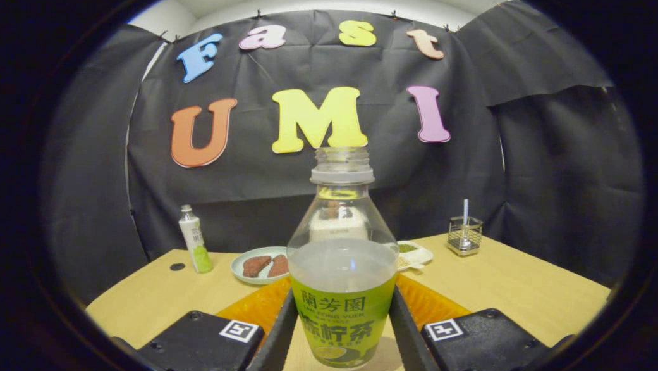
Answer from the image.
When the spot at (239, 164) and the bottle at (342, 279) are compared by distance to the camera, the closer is the bottle at (342, 279).
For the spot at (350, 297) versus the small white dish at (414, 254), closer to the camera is the spot at (350, 297).
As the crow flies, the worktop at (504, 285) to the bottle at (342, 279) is 39.9 cm.
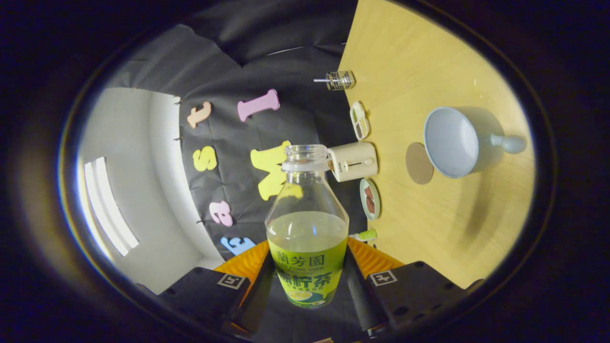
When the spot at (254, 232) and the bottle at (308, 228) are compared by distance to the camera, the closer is the bottle at (308, 228).
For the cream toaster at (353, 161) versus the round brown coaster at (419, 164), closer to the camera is the round brown coaster.
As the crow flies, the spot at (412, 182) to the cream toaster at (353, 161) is 23.0 cm.
